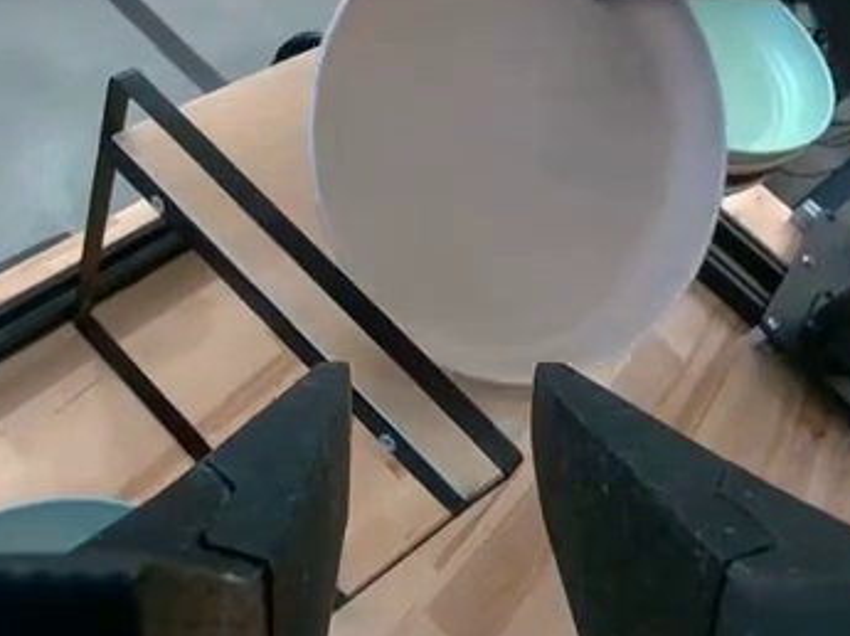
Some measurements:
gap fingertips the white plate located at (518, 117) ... 9.5 in
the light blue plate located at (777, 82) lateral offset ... 8.4 in right
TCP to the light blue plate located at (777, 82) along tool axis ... 14.2 in
